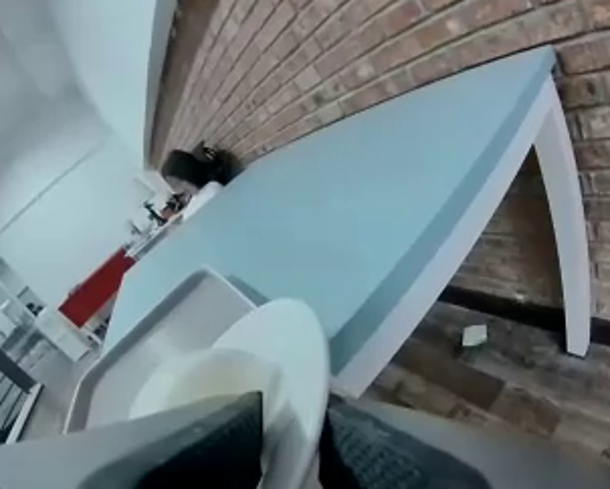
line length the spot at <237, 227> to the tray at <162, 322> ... 0.9 feet.
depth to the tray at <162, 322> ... 1.2 feet.
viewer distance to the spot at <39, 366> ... 11.7 feet.
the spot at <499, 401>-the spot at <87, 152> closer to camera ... The spot at <499, 401>.
